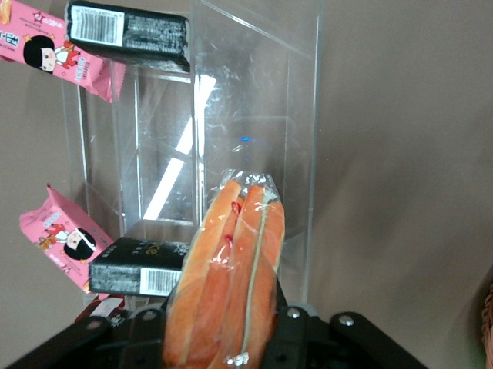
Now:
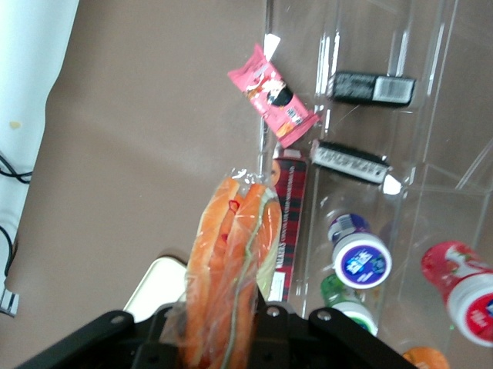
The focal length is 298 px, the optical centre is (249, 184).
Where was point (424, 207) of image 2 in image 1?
hidden
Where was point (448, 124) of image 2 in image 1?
[298, 253]
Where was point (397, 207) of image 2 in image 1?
hidden
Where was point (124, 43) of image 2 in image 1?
out of view
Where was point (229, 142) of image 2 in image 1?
[56, 278]
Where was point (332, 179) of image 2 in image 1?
hidden
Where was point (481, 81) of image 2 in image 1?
[325, 209]
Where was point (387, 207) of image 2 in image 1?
hidden
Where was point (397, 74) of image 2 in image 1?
hidden
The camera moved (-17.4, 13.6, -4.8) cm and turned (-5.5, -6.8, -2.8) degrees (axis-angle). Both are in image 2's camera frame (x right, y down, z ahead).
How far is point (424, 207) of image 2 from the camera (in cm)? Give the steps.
In image 1: hidden, so can't triangulate
Estimated depth ≈ 43.4 cm
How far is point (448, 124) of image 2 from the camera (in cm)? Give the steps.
In image 1: (298, 253)
Lens distortion: small
Corrected for the turn = (298, 253) rotated by (5.5, 6.8, 2.8) degrees = (331, 228)
Parallax in x = 331 - 448 = -117 px
Pixels from centre = 331 - 249 = 82 px
Depth = (focal length × move right - pixels from centre × move ahead) / parallax = (298 × (-17.4) - 82 × (-4.8)) / (-117) = (-5185.2 - (-393.6)) / (-117) = -4791.6 / (-117) = 41.0 cm
